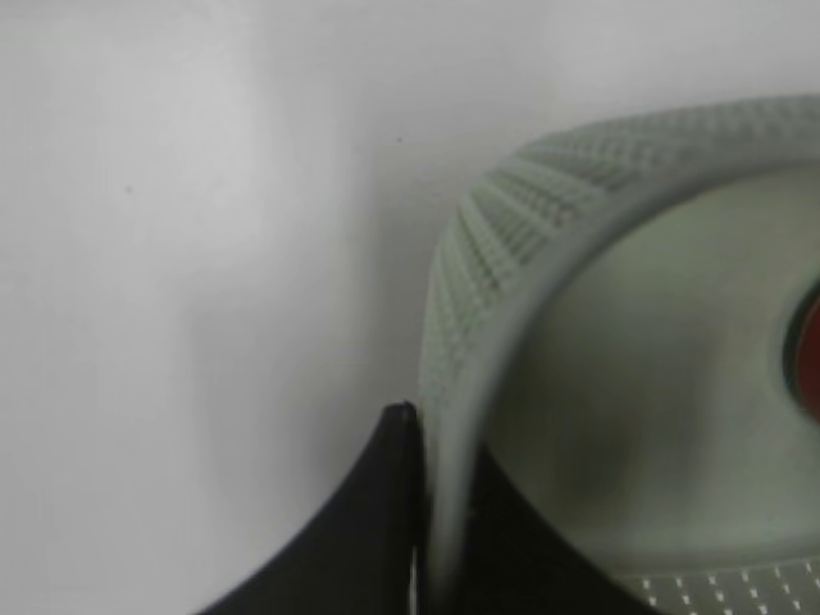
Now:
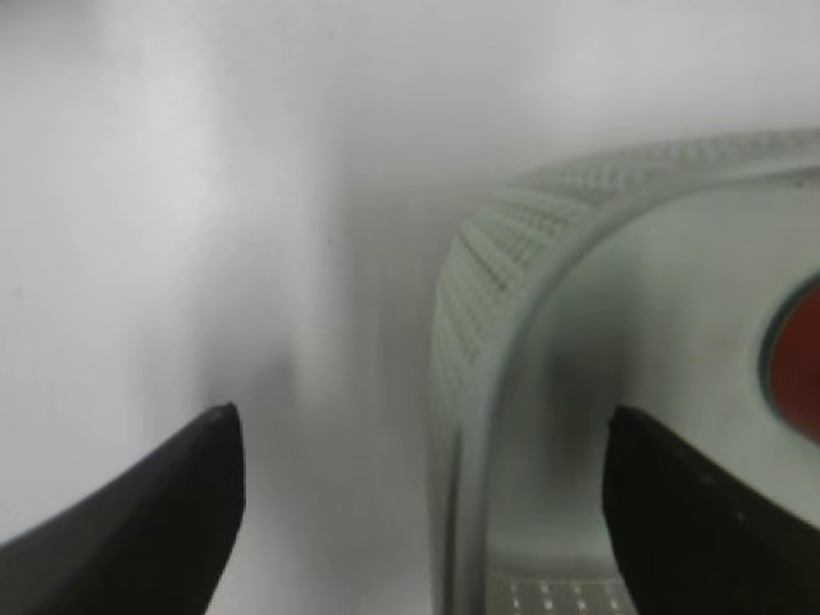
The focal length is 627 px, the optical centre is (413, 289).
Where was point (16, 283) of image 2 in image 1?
[128, 187]
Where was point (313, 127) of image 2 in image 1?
[387, 34]
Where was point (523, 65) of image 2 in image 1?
out of view
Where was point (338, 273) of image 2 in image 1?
[411, 173]
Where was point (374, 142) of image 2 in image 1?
[443, 47]
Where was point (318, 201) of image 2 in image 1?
[392, 105]
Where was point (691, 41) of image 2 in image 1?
out of view
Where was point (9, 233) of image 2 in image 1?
[122, 141]
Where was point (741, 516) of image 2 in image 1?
on the gripper
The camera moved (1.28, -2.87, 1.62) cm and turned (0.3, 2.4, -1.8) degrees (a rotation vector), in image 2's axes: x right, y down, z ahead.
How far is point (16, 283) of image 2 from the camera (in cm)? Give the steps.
Same point in image 1: (128, 187)
Lens distortion: small
Without the rotation = (128, 187) rotated by (-0.3, -2.4, 1.8) degrees = (99, 179)
Disparity in y = 179 - 283 = -104 px
Pixels from centre = 179 - 289 = -110 px
Depth = (focal length * move down - pixels from centre * move ahead) / disparity = (627 * (-2.87) - (-110) * 1.62) / (-104) = (-1799.49 - (-178.2)) / (-104) = -1621.29 / (-104) = 15.6 cm
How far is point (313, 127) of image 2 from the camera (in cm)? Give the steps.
Same point in image 1: (387, 34)
Lens distortion: small
Without the rotation = (387, 34) rotated by (-0.3, -2.4, 1.8) degrees = (369, 36)
Disparity in y = 36 - 127 = -91 px
Pixels from centre = 36 - 289 = -253 px
Depth = (focal length * move down - pixels from centre * move ahead) / disparity = (627 * (-2.87) - (-253) * 1.62) / (-91) = (-1799.49 - (-409.86)) / (-91) = -1389.63 / (-91) = 15.3 cm
